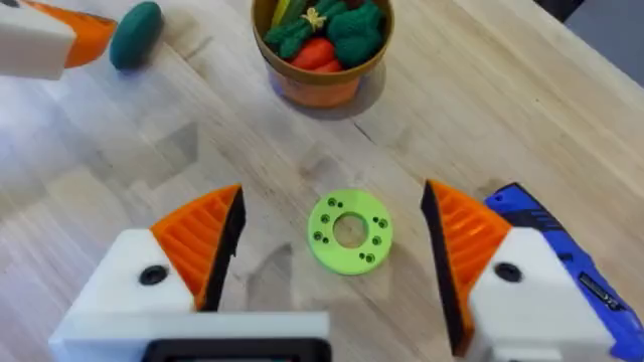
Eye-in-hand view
The distance between the lens and the lime-green disc @ (350, 231) is 0.390 m.
Of the spot at pixel (343, 76) and the spot at pixel (264, 168), the lower depth value goes to the spot at pixel (343, 76).
Of the spot at pixel (79, 207) and the spot at pixel (431, 104), the more distant from the viewpoint is the spot at pixel (431, 104).
The spot at pixel (419, 92) has a depth from the camera of 0.451 m.
